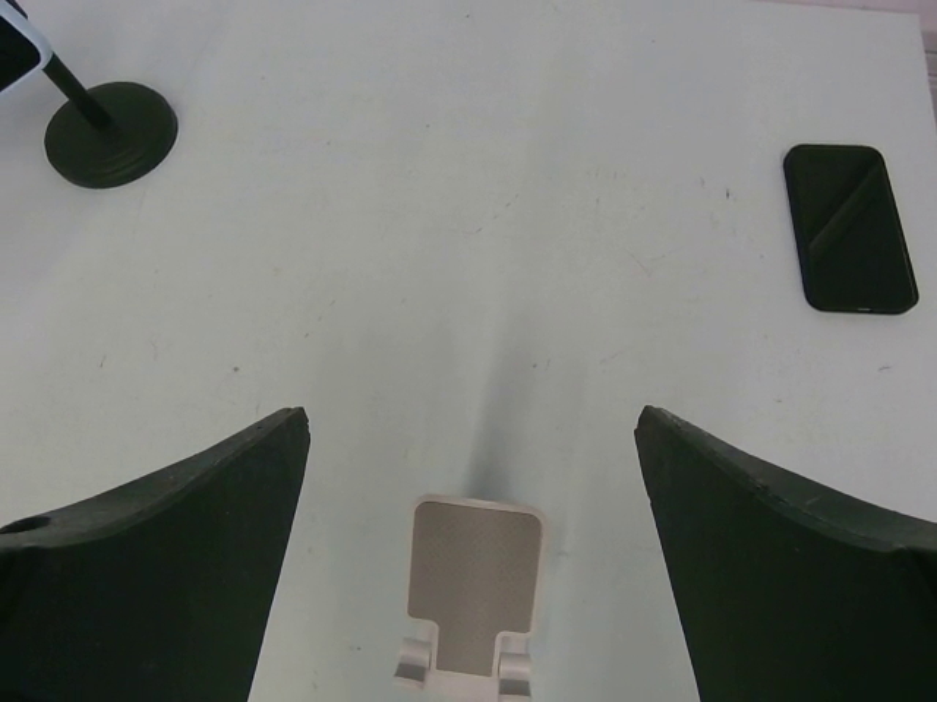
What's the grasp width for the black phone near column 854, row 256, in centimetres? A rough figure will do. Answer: 8 cm
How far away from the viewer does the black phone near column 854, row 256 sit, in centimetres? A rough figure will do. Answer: 43 cm
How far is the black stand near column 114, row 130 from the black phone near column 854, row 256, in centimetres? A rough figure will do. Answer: 62 cm
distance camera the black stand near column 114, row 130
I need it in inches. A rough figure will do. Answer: 20 in
